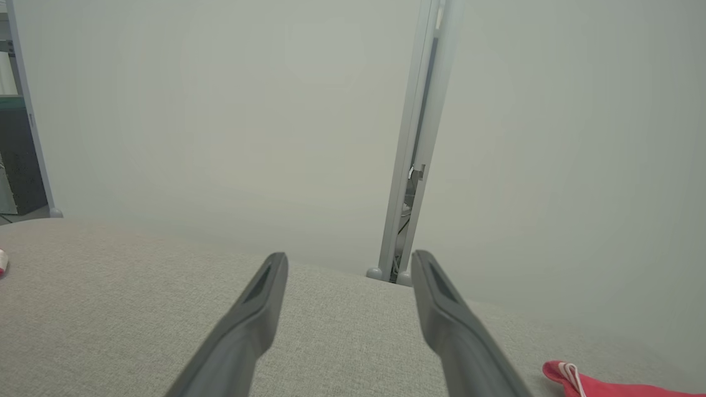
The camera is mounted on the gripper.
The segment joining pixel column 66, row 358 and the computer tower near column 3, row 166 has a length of 166.0 cm.
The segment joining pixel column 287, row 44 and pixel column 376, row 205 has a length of 38.0 cm.
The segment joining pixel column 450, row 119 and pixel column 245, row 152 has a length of 45.6 cm.
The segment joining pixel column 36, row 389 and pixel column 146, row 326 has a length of 8.8 cm.
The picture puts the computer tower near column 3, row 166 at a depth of 125.0 cm.
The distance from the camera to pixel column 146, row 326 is 27.4 cm.
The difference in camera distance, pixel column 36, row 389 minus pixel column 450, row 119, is -43.7 cm.
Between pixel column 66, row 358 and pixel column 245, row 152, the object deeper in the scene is pixel column 245, row 152.
